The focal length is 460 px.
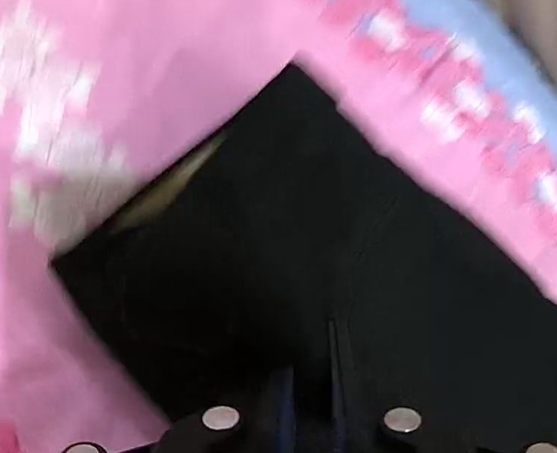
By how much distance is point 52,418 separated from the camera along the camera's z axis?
0.499 ft

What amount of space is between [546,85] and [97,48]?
45.1 centimetres

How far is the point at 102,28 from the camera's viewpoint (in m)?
0.231

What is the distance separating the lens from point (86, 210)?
0.627 ft

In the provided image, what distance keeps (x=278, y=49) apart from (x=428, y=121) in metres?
0.122

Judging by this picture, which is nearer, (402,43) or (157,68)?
(157,68)

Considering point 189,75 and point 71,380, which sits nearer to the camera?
point 71,380

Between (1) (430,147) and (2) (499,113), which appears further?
(2) (499,113)

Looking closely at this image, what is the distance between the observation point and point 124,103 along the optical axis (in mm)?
219

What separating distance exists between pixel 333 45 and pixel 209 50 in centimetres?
9.7

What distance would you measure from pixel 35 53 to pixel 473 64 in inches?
14.17

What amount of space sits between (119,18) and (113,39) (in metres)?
0.019

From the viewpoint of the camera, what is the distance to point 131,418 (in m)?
0.166

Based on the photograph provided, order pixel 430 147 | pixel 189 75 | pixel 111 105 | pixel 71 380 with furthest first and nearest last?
pixel 430 147 → pixel 189 75 → pixel 111 105 → pixel 71 380

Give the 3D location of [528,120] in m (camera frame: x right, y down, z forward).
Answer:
(0.238, -0.100, 0.381)

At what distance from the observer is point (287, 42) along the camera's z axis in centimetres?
28.5

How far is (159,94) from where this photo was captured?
230 millimetres

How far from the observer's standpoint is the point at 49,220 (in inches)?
7.17

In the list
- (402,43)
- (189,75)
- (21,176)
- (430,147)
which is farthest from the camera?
(402,43)

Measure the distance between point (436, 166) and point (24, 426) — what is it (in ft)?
0.927

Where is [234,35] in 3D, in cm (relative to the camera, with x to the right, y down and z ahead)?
(-2.9, -12.0, 26.9)

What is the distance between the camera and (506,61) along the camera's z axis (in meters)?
0.409

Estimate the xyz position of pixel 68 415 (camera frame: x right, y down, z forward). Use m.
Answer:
(-0.084, 0.074, 0.155)
